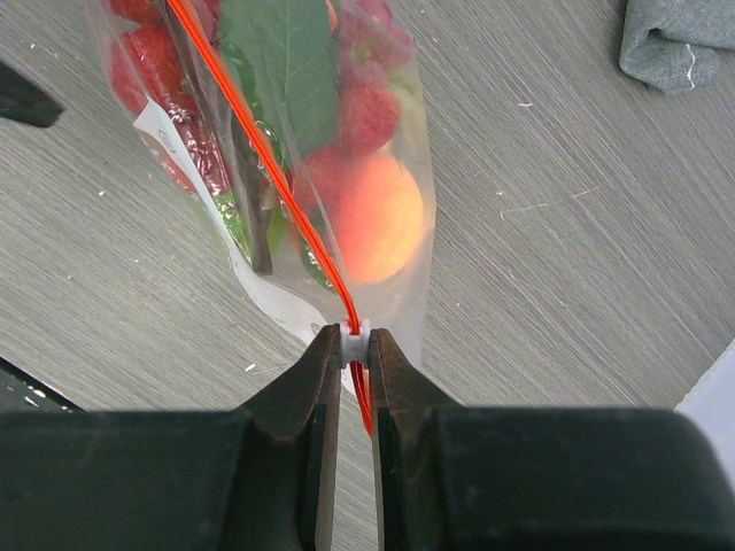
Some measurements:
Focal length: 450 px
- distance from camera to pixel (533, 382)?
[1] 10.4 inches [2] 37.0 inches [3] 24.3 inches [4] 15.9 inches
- 4
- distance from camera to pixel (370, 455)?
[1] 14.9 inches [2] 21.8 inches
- 1
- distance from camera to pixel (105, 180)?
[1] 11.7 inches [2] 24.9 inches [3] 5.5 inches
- 1
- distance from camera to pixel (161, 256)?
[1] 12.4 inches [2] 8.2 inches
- 1
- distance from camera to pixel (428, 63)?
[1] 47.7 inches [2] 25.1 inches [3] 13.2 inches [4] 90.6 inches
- 3
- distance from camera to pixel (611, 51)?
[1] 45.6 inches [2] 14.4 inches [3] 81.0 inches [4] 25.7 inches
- 2
